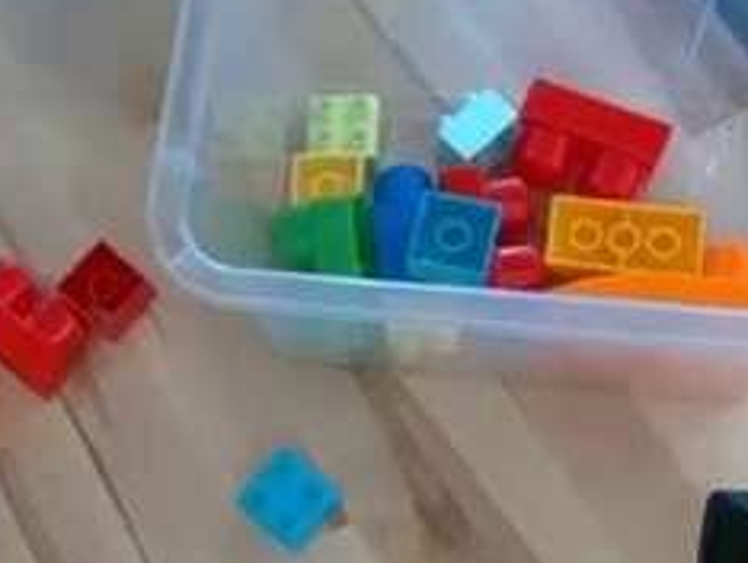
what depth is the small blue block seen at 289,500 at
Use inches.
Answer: Around 17.3 in
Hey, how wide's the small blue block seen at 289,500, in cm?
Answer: Around 3.4 cm
